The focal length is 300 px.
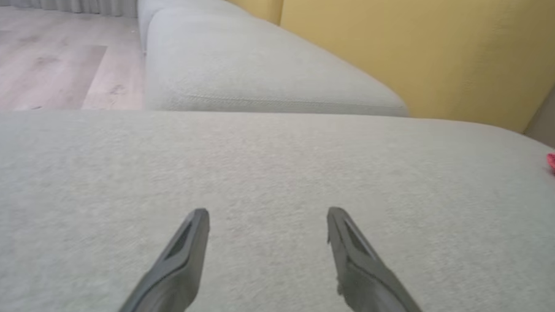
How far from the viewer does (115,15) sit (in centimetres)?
307.8

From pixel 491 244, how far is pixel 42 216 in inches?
11.47

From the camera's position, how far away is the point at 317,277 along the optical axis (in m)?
0.156

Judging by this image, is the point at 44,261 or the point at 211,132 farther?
the point at 211,132

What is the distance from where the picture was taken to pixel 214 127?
0.308m

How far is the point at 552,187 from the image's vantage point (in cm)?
32.3

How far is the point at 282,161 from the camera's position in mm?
255

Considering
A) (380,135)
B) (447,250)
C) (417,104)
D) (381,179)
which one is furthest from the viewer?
(417,104)

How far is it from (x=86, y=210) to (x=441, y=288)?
0.695 feet

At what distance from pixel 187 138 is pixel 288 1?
1.395 m

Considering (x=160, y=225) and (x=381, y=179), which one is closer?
(x=160, y=225)

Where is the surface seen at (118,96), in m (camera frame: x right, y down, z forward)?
(-0.695, -0.259, 1.311)

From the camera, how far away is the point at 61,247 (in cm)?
14.3

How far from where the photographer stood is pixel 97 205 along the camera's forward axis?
173 millimetres

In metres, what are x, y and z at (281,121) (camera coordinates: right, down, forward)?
(0.005, -0.040, 0.356)

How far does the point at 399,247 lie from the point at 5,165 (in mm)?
271

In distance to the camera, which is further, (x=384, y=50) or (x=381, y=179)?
(x=384, y=50)

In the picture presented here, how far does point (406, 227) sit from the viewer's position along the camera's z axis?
20.6 centimetres

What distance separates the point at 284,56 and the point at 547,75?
1.977ft

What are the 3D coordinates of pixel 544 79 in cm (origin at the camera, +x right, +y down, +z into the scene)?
(61.6, -17.5, 71.1)

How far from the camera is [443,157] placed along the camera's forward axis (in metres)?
0.326

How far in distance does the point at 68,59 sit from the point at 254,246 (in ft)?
6.404

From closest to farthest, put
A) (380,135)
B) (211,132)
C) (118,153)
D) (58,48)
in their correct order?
(118,153), (211,132), (380,135), (58,48)
